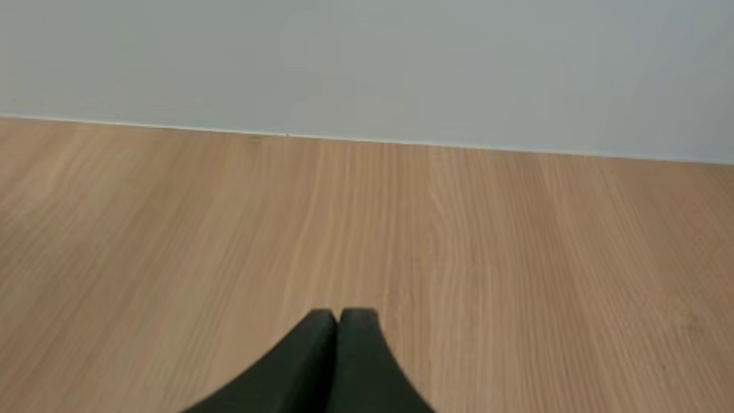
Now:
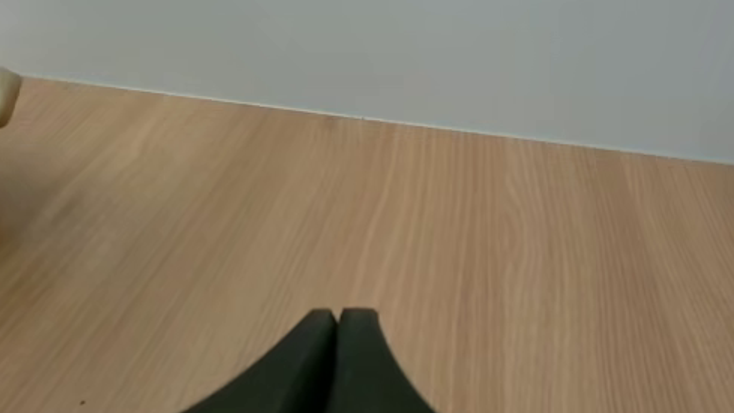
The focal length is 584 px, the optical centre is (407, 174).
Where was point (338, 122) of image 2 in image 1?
[262, 141]
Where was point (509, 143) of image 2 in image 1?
[432, 151]
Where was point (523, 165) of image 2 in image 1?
[445, 173]
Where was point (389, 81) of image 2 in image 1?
[310, 98]
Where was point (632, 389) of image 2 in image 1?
[552, 384]
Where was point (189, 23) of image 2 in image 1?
[101, 49]
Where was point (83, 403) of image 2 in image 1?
out of view
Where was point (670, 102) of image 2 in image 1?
[580, 104]
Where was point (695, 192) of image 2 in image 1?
[608, 188]
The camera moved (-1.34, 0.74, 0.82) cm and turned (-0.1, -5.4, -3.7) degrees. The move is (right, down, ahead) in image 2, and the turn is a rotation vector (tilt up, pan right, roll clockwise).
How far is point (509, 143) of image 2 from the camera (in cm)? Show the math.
Same point in image 1: (432, 151)
Lens distortion: small
Corrected for the turn = (432, 151) rotated by (0.1, 5.4, 3.7) degrees = (489, 153)
Shift in x = 489 - 509 = -20 px
Pixels from centre = 489 - 407 = 82 px
Depth = (focal length · move right - pixels from centre · move ahead) / shift = (584 · (-1.34) - 82 · 0.82) / (-20) = (-782.56 - 67.24) / (-20) = -849.8 / (-20) = 42.5 cm
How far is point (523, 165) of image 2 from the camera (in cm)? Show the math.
Same point in image 1: (445, 173)
Lens distortion: small
Corrected for the turn = (445, 173) rotated by (0.1, 5.4, 3.7) degrees = (501, 176)
Shift in x = 501 - 523 = -22 px
Pixels from centre = 501 - 407 = 94 px
Depth = (focal length · move right - pixels from centre · move ahead) / shift = (584 · (-1.34) - 94 · 0.82) / (-22) = (-782.56 - 77.08) / (-22) = -859.64 / (-22) = 39.1 cm
